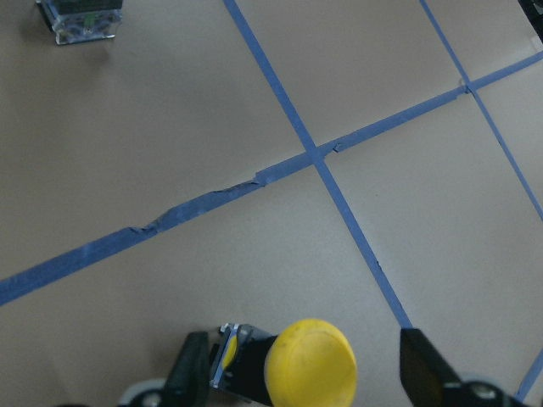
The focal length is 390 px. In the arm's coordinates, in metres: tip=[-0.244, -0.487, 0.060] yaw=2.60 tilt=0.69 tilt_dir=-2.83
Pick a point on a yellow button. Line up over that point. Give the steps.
Yellow button: pixel (310, 365)
Going straight down, the gripper lands at: (302, 345)
Offset right in the picture ≈ -0.008 m, after correcting for the viewing angle (in raw pixels, the point is right of the landing spot)
Offset up in the picture ≈ -0.007 m
Picture right, in the arm's axes = (cos(yaw), sin(yaw)) = (cos(2.60), sin(2.60)) = (-0.857, 0.516)
Picture up, in the arm's axes = (-sin(yaw), cos(yaw)) = (-0.516, -0.857)
Move = offset right * picture right + offset up * picture up = -0.008 * (-0.857, 0.516) + (-0.007) * (-0.516, -0.857) = (0.010, 0.002) m
Target = tip + move = (-0.244, -0.487) + (0.010, 0.002) = (-0.234, -0.485) m
Distance to move = sqrt(0.010^2 + 0.002^2) = 0.010 m
Lined up already (within 0.02 m)? 0.010 < 0.02, so yes
